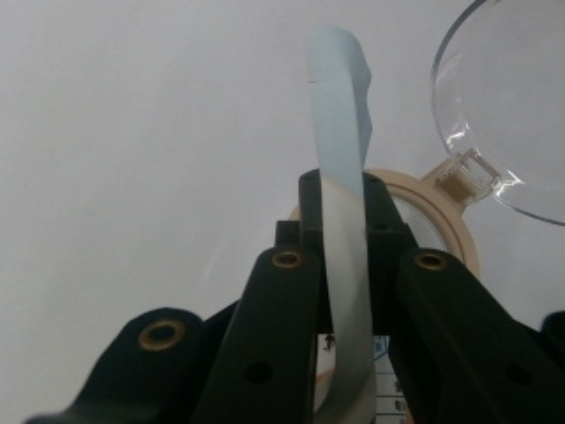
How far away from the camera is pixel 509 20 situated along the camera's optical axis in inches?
11.08

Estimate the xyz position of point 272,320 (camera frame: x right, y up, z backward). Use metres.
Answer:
(-0.001, -0.018, -0.063)

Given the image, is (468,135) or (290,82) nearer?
(468,135)

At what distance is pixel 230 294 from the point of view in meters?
0.230

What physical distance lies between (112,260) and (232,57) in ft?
0.501

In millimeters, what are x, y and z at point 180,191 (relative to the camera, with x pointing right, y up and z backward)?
(-62, 13, -243)

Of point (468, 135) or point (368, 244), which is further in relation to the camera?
point (468, 135)

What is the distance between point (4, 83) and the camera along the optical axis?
0.255 meters

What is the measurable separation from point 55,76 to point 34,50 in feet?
0.078

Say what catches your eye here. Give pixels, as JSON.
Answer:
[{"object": "flat pale-blue strip", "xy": [341, 115]}, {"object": "clear lens", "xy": [558, 106]}]

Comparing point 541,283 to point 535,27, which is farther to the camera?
point 535,27

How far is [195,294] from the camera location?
229mm

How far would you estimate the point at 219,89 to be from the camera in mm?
259

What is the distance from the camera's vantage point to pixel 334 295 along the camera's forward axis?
0.268 feet

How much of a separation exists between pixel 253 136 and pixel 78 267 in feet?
0.426

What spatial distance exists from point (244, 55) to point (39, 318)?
0.669 feet

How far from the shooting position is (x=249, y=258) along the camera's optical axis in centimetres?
23.5

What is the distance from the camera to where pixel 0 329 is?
222 mm
